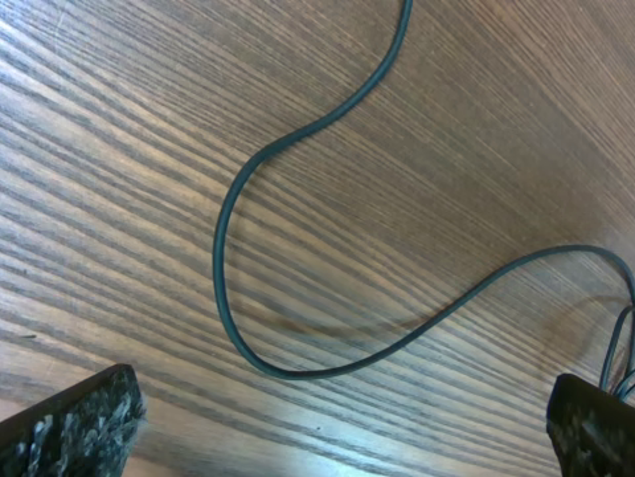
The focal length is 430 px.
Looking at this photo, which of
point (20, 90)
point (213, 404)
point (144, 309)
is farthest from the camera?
point (213, 404)

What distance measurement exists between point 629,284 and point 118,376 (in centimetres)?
34.8

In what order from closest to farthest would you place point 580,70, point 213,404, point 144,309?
point 144,309 → point 213,404 → point 580,70

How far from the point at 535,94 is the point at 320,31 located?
0.130 m

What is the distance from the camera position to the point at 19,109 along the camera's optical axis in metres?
0.153

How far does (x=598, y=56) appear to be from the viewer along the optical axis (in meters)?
0.242

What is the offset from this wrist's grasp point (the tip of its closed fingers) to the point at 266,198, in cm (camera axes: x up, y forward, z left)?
(5.2, 9.6, 2.8)

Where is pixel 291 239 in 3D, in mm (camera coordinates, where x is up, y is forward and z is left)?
(0, 199, 11)

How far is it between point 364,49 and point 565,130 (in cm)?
14.0

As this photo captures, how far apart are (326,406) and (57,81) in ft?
0.613

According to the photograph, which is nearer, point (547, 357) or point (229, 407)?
point (229, 407)

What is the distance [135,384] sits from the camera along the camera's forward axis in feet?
0.322

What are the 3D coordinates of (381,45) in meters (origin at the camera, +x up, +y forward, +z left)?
(0.088, 0.193, -0.029)

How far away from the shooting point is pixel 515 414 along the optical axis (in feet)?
0.946

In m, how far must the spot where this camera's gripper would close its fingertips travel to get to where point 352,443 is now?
0.168

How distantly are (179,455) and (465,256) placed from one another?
0.582ft

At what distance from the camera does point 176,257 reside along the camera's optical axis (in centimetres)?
18.3

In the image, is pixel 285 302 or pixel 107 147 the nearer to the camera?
pixel 107 147

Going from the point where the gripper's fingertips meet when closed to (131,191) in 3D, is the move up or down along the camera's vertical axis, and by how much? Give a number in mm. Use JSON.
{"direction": "up", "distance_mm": 52}

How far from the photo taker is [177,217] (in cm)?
18.0

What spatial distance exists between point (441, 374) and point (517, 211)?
10.8 cm

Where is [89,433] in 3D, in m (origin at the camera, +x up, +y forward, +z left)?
(-0.035, 0.081, 0.041)

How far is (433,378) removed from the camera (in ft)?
0.826

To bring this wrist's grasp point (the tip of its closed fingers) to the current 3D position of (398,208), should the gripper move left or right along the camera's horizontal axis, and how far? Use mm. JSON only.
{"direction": "right", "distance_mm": 35}

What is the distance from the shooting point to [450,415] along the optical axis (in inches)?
10.40

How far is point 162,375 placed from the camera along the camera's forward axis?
0.193m

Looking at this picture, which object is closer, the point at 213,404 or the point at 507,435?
the point at 213,404
